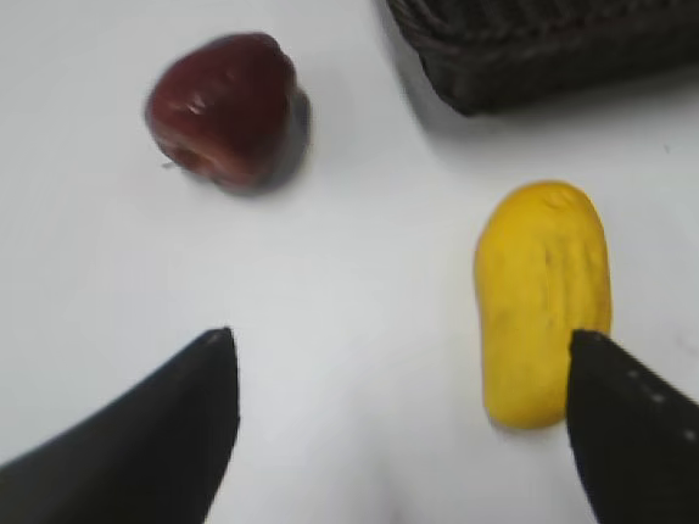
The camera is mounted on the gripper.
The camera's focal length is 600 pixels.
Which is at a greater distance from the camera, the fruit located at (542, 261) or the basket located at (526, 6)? The basket
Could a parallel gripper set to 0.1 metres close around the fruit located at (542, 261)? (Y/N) Y
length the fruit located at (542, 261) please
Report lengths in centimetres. 10.9 centimetres
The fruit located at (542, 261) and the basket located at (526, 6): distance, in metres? 0.170 metres
